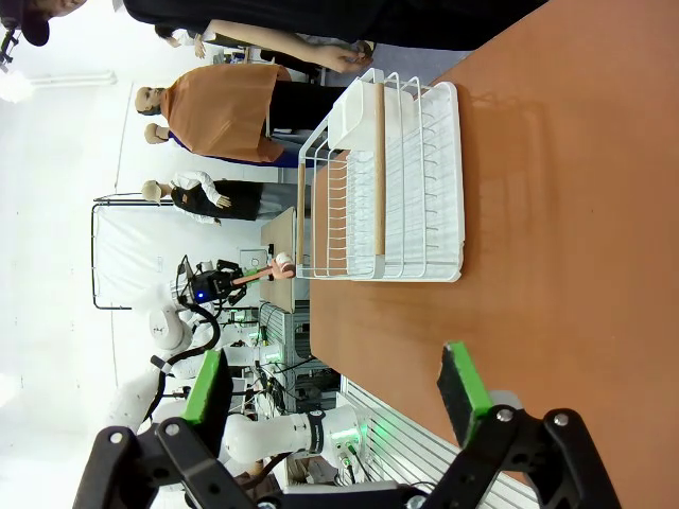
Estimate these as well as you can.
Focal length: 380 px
which is nearer, the spot at pixel <336, 197> or the spot at pixel <201, 246>
Format: JSON
Answer:
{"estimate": "spot at pixel <336, 197>"}
I want to know how far the spot at pixel <236, 328> is from the camera. In meters, please. Format: JSON
Answer:
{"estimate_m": 2.93}
What's the front-to-back distance from the spot at pixel <590, 252> to the spot at pixel <327, 202>, relative to the camera (meters)? Format: JSON
Answer:
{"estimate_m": 0.71}
Next, the distance between the spot at pixel <236, 328> and the spot at pixel <201, 246>. In meters, please. Format: JSON
Answer:
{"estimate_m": 0.78}
